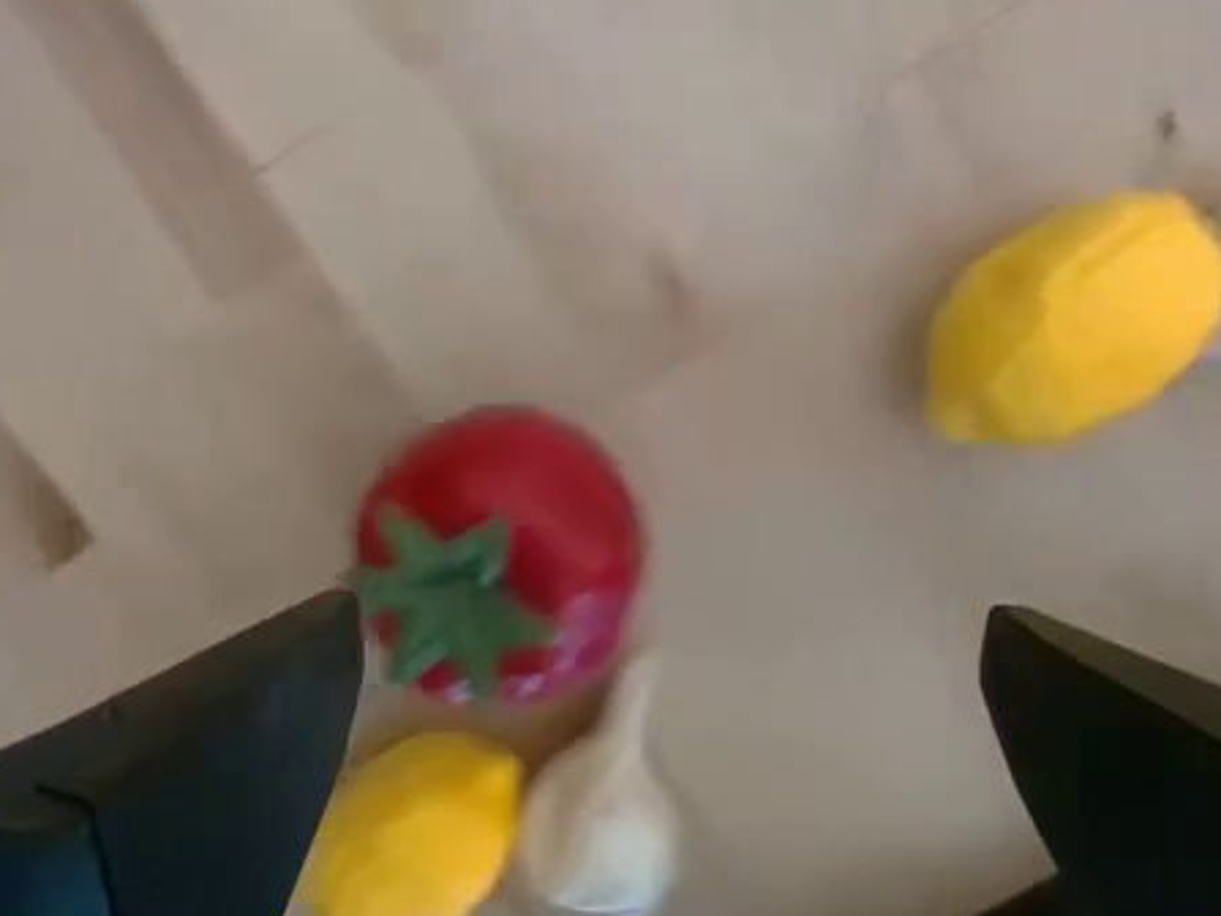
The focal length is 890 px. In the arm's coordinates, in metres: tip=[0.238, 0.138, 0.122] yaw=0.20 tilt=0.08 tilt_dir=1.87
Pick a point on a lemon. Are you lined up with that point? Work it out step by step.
Lemon: pixel (407, 846)
Going straight down, the gripper lands at: (649, 417)
Error right in the picture ~ -0.061 m
Error up in the picture ~ -0.099 m
Picture right, in the arm's axes = (cos(yaw), sin(yaw)) = (cos(0.20), sin(0.20)) = (0.980, 0.199)
Picture up, in the arm's axes = (-sin(yaw), cos(yaw)) = (-0.199, 0.980)
Move = error right * picture right + error up * picture up = -0.061 * (0.980, 0.199) + (-0.099) * (-0.199, 0.980) = (-0.040, -0.109) m
Goal = tip + move = (0.238, 0.138) + (-0.040, -0.109) = (0.198, 0.029) m
Distance to move = sqrt((-0.040)**2 + (-0.109)**2) = 0.116 m
Lined up (within 0.02 m)? 0.116 >= 0.02, so no
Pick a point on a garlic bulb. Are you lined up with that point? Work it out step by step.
Garlic bulb: pixel (603, 802)
Going straight down, the gripper lands at: (649, 417)
Error right in the picture ~ -0.012 m
Error up in the picture ~ -0.094 m
Picture right, in the arm's axes = (cos(yaw), sin(yaw)) = (cos(0.20), sin(0.20)) = (0.980, 0.199)
Picture up, in the arm's axes = (-sin(yaw), cos(yaw)) = (-0.199, 0.980)
Move = error right * picture right + error up * picture up = -0.012 * (0.980, 0.199) + (-0.094) * (-0.199, 0.980) = (0.007, -0.095) m
Goal = tip + move = (0.238, 0.138) + (0.007, -0.095) = (0.245, 0.043) m
Distance to move = sqrt(0.007**2 + (-0.095)**2) = 0.095 m
Lined up (within 0.02 m)? 0.095 >= 0.02, so no
